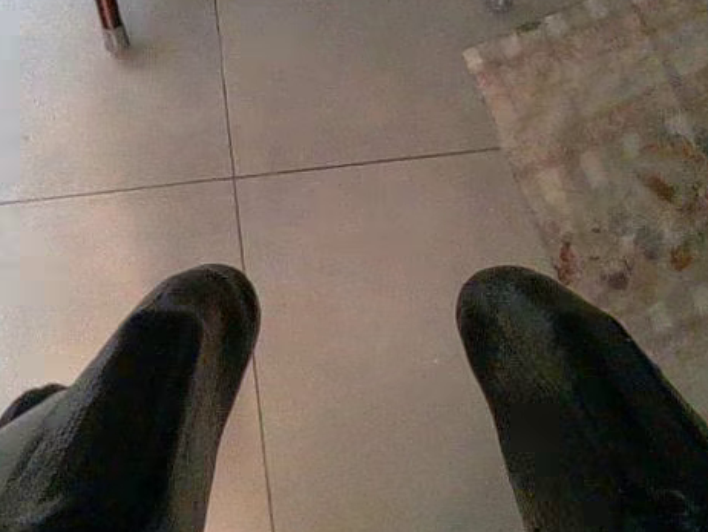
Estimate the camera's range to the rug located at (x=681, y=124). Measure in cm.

69.4 cm

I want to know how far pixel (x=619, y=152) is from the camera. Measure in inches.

27.1 in

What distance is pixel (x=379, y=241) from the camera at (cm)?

66.6 cm

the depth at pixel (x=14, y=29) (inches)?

24.5 in

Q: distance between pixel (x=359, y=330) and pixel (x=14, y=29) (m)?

0.487 m

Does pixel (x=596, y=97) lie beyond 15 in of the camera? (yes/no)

Yes

